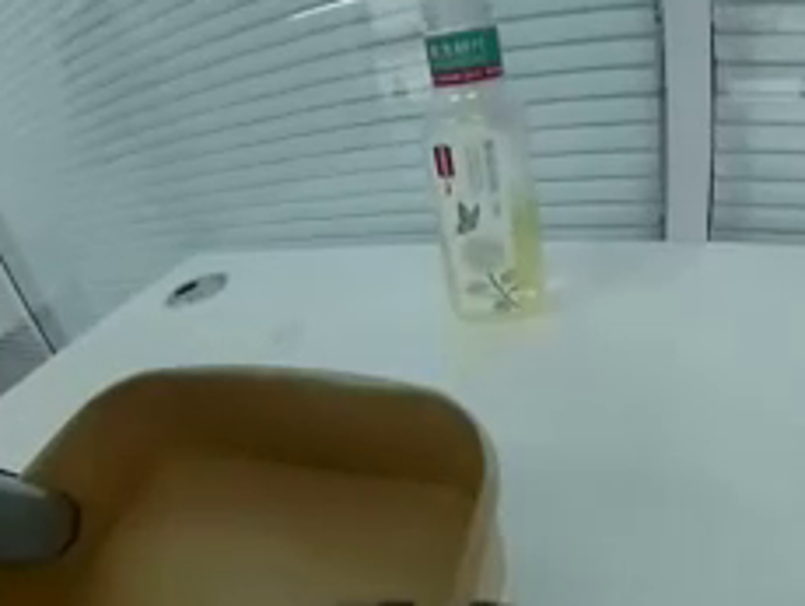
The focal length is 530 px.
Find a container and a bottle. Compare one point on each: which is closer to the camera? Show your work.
Container: at (250, 506), depth: about 17.8 cm
Bottle: at (477, 187), depth: about 28.1 cm
Compare the depths: 17.8 < 28.1
Closer: container
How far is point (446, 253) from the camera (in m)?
0.316
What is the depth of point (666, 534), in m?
0.191
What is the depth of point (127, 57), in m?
0.474
